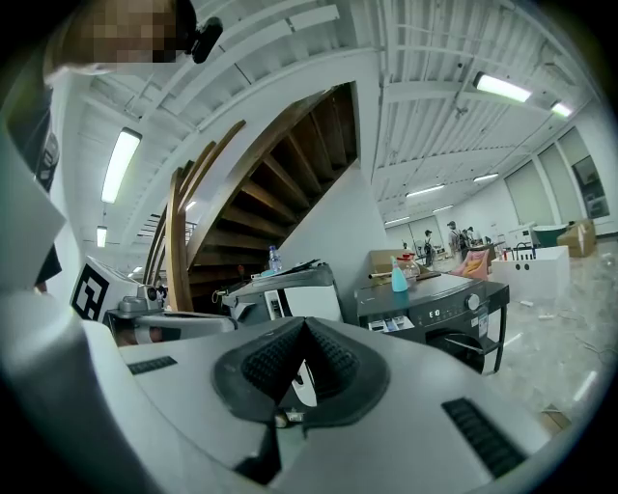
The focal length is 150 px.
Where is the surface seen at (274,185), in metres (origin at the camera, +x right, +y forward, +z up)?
(-0.337, 1.389, 0.593)

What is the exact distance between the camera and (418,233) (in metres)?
4.666

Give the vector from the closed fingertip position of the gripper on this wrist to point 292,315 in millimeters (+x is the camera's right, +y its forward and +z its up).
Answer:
(-78, 620, -324)

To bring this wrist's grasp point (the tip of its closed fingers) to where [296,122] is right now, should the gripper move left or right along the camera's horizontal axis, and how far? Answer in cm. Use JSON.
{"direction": "left", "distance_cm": 7.7}

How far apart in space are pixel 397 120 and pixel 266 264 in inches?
110.95

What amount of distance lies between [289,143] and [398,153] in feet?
7.161

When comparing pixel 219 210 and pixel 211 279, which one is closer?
pixel 219 210

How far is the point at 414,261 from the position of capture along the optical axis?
118.7 centimetres

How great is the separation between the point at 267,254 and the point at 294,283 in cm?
159.8

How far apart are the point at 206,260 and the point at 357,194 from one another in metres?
2.127

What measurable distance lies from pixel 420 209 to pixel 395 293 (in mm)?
5185

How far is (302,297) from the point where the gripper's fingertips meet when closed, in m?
0.684

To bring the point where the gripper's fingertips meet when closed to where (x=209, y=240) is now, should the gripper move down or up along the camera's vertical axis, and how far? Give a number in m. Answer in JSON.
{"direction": "up", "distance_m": 0.085}

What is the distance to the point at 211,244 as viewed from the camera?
3.799ft

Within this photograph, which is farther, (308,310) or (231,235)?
(231,235)

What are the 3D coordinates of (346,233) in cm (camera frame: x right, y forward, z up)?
(54.2, 202.6, 16.3)

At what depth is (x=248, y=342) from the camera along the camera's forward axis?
62mm

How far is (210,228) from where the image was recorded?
104.7 cm

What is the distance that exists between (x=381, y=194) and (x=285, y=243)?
3.174 meters

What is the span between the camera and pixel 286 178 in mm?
1387

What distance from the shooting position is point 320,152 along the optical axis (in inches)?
56.88

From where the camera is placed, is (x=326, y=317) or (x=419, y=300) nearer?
(x=419, y=300)

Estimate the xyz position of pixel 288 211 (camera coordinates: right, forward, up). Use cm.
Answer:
(-26.5, 189.9, 43.6)

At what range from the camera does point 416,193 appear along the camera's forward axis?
126.70 inches

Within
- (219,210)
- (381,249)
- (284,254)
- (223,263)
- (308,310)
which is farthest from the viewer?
(284,254)

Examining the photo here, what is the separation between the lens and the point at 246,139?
1.032 meters

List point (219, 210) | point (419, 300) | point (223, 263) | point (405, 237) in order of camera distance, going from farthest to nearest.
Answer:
point (405, 237) → point (223, 263) → point (219, 210) → point (419, 300)
